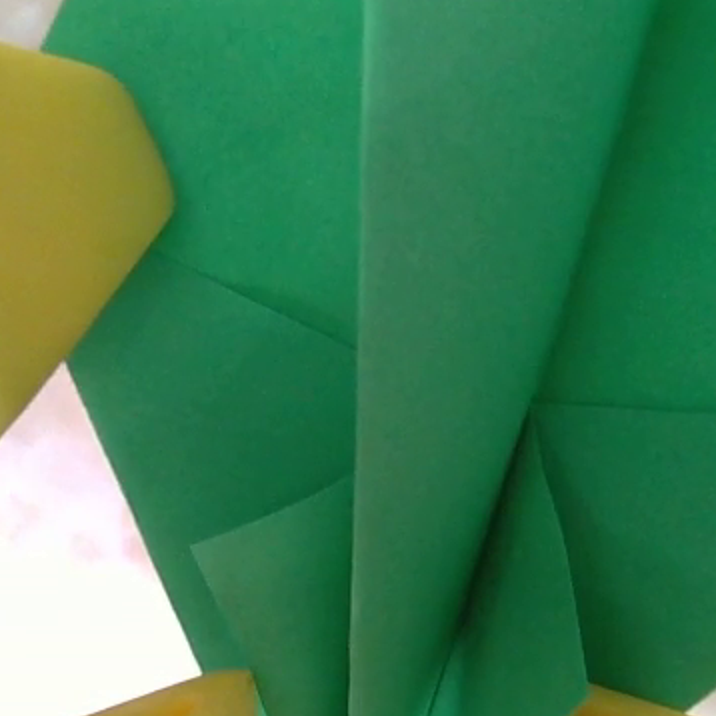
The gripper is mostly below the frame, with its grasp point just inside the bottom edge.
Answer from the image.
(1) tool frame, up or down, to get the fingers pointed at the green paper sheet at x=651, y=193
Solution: Up.
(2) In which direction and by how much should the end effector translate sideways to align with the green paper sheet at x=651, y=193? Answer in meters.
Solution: Right 0.028 meters.
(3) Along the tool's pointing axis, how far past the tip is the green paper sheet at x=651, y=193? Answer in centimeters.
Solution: 1.6 centimeters.
